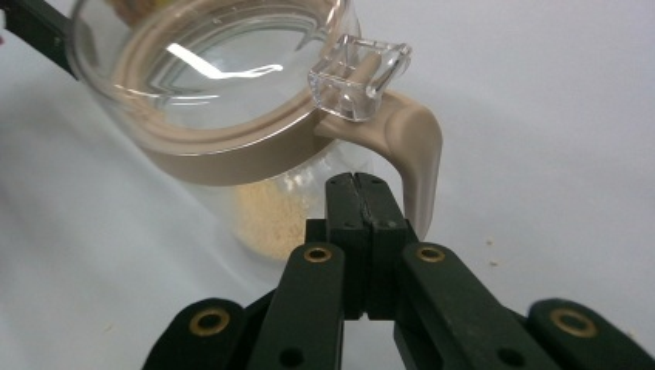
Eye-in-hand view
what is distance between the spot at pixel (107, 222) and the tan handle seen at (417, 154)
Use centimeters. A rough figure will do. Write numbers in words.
Nineteen centimetres
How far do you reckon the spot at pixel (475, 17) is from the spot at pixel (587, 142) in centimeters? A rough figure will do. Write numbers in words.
Twelve centimetres
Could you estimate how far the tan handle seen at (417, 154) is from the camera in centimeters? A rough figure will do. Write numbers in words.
Nine centimetres
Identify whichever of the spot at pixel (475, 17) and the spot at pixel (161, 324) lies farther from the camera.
The spot at pixel (475, 17)
